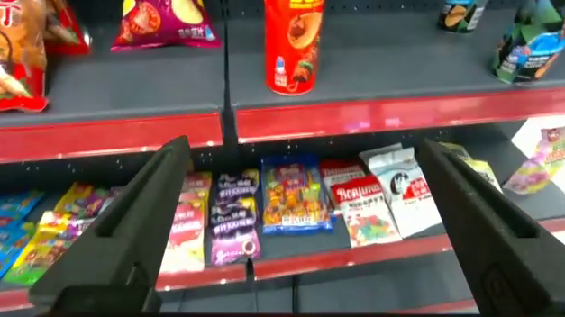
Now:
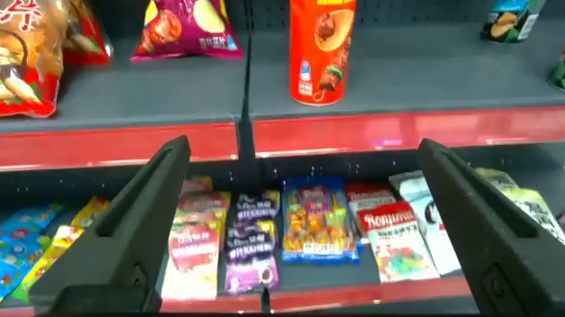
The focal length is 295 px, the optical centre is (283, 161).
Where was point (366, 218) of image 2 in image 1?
[338, 191]
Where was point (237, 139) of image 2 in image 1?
[221, 127]
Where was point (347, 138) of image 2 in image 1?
[318, 124]
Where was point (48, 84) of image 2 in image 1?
[35, 78]
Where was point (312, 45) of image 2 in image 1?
[285, 43]
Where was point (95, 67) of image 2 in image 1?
[76, 57]
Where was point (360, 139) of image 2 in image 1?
[333, 124]
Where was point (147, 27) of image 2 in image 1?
[126, 18]
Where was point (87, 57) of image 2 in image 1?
[67, 47]
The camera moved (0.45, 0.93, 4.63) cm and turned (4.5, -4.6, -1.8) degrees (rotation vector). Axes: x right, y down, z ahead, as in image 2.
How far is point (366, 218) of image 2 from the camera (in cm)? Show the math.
Same point in image 1: (338, 191)
Lens distortion: small
Without the rotation = (338, 191) rotated by (-4.5, 4.6, 1.8) degrees = (362, 218)
Parallax in x = 362 - 366 = -4 px, too small to triangulate
Depth by eye: about 66.8 cm
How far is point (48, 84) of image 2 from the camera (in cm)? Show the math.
Same point in image 1: (35, 78)
Lens distortion: small
Without the rotation = (35, 78) rotated by (-4.5, 4.6, 1.8) degrees = (79, 100)
Parallax in x = 79 - 48 = 31 px
Pixels from centre = 79 - 283 = -204 px
Depth = (focal length * move right - pixels from centre * move ahead) / parallax = (295 * 0.45 - (-204) * 4.63) / 31 = (132.75 - (-944.52)) / 31 = 1077.27 / 31 = 34.8 cm
